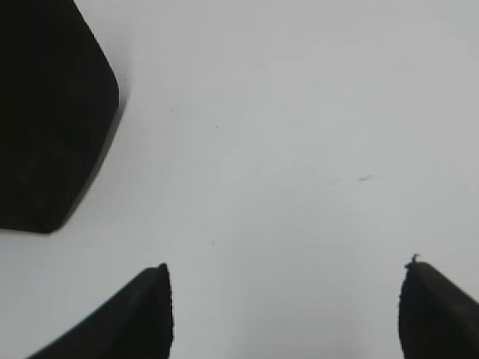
(1) Quick sanity check: is the black bag at <40, 112> closer than 60 cm to the end effector tips? (yes/no)
Solution: yes
